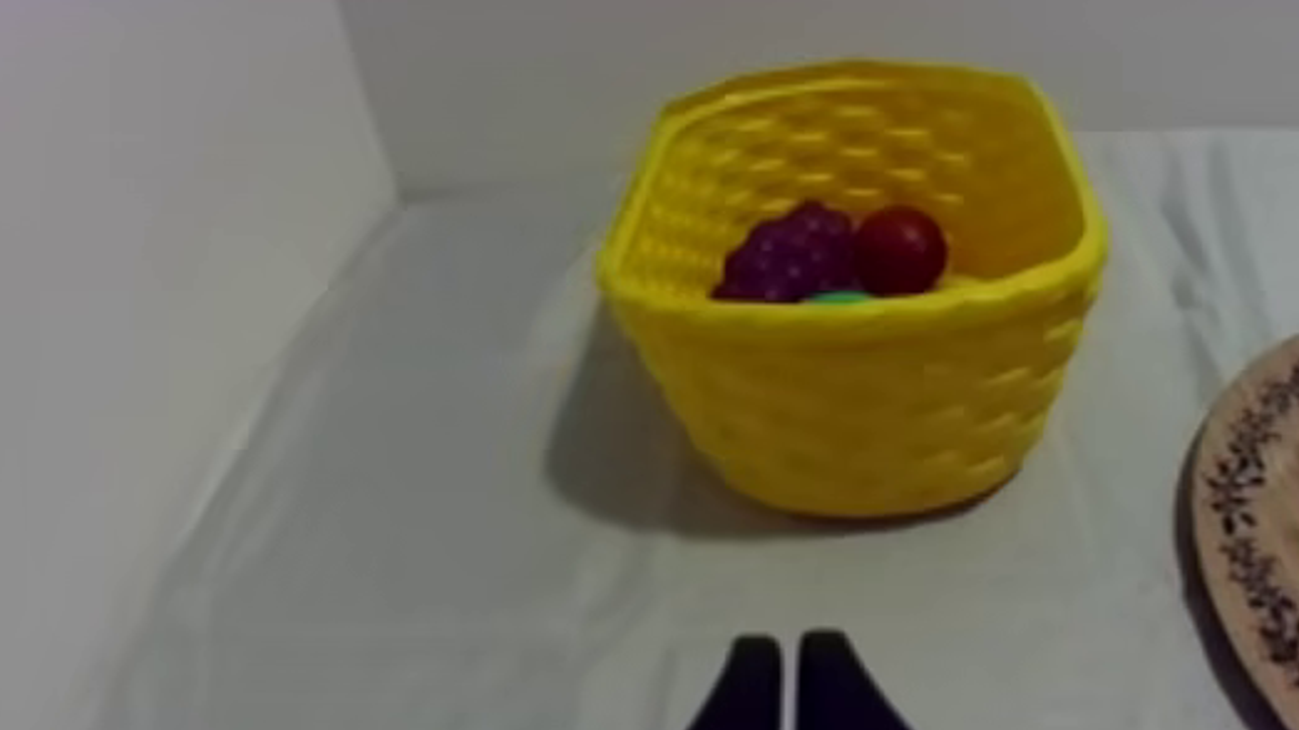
Operator: Not the length, the width: how wide is the yellow basket at (863, 408)?
Robot: The yellow basket at (863, 408): about 18.3 cm.
Operator: Quick one: depth of the small red fruit at (905, 244)?
Robot: The camera is 46.1 cm from the small red fruit at (905, 244).
Operator: which one is more distant the yellow basket at (863, 408) or the cloth at (378, 594)
Robot: The more distant is the cloth.
